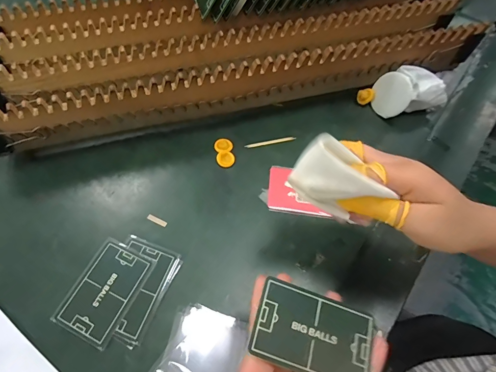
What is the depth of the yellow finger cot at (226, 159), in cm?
37.6
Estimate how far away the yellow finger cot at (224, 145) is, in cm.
38.5
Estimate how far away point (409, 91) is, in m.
0.381
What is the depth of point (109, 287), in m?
0.300
